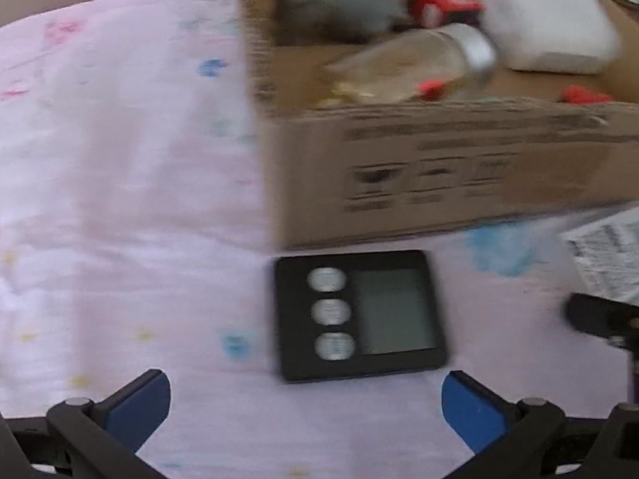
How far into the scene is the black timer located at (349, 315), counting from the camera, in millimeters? Around 170 millimeters.
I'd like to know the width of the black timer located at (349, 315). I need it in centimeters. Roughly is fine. Around 6 centimeters.
